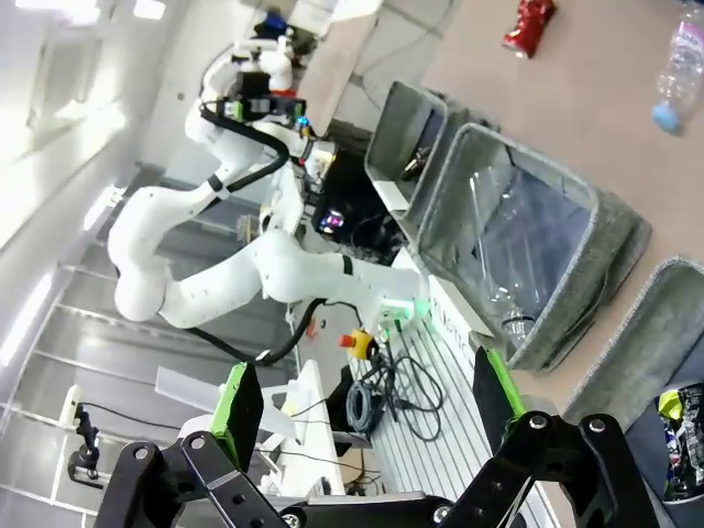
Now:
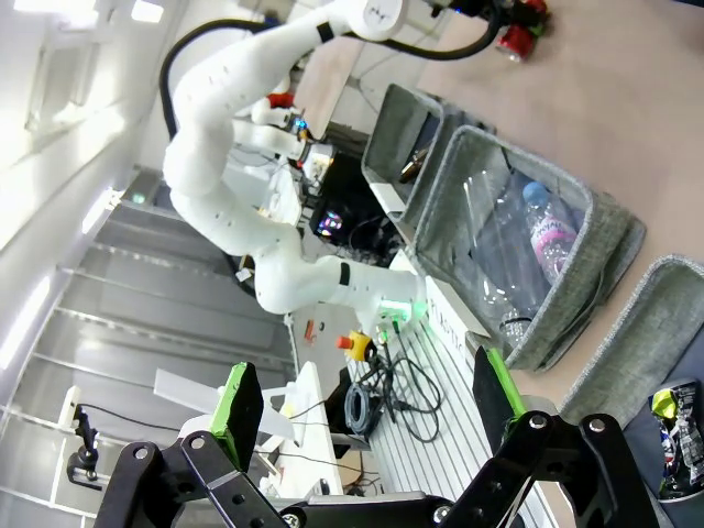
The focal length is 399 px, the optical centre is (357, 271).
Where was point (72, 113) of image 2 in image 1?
[74, 110]
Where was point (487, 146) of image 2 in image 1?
[492, 144]
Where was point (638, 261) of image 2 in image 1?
[643, 261]
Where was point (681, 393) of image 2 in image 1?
[688, 394]
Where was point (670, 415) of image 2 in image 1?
[676, 416]
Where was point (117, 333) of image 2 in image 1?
[118, 330]
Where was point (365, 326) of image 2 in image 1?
[367, 324]
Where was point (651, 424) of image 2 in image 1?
[656, 424]
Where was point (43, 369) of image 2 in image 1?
[44, 366]
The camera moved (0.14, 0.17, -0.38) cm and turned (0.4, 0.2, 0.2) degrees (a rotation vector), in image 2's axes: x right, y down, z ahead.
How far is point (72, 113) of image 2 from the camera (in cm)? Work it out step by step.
Match in image 1: (74, 110)
Lens distortion: too large to triangulate
Depth: about 264.1 cm
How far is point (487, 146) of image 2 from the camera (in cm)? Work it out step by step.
Match in image 1: (492, 144)
Lens distortion: too large to triangulate
Depth: about 53.8 cm
